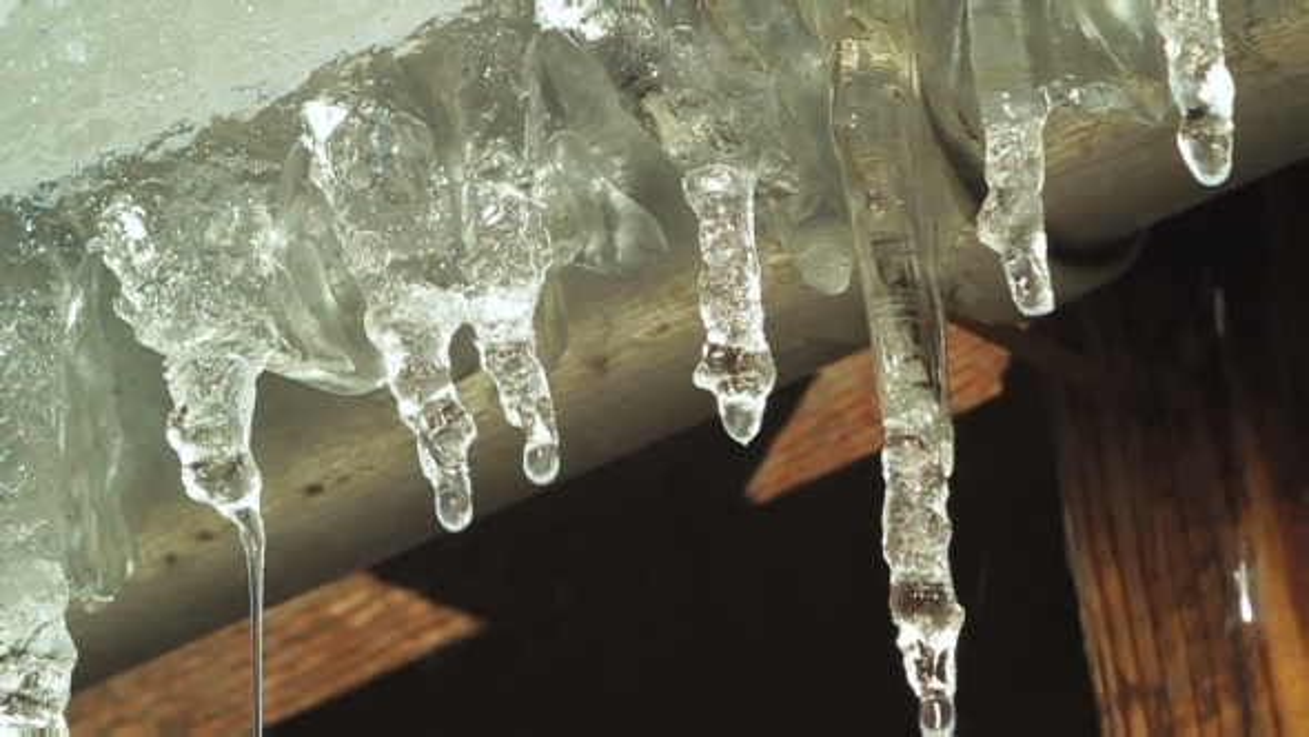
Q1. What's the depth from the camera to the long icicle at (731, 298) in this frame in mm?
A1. roughly 986 mm

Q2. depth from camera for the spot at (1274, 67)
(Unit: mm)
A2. roughly 1011 mm

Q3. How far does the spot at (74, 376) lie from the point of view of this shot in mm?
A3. roughly 1165 mm

